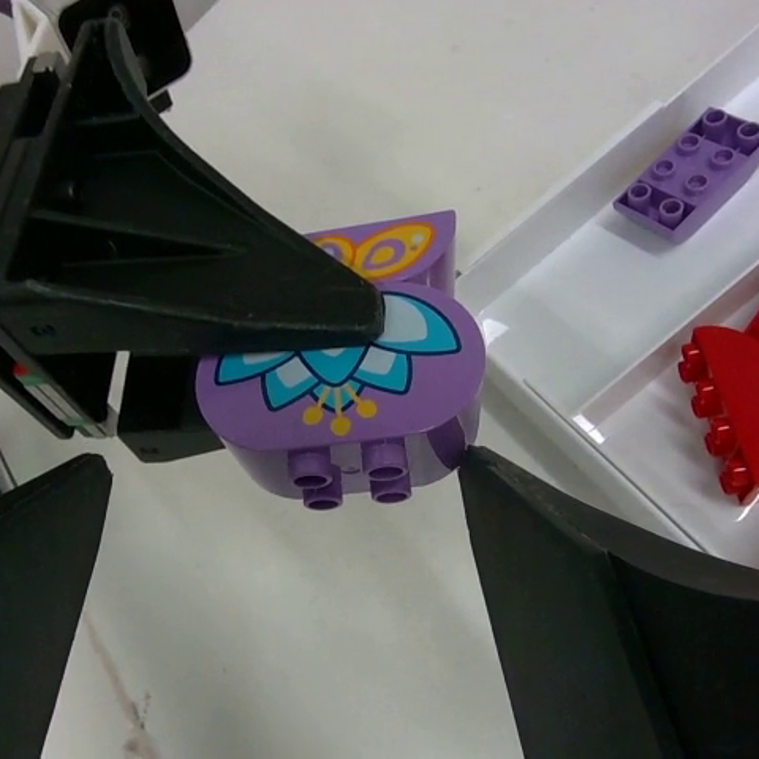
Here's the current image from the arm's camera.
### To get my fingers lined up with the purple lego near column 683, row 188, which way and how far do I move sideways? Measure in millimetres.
right 172 mm

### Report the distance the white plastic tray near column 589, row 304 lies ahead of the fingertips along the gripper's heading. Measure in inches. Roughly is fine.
about 5 in

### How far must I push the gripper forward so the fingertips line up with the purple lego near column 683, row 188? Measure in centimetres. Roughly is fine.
about 16 cm

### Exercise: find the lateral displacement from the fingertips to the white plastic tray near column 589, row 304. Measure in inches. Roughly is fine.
right 5 in

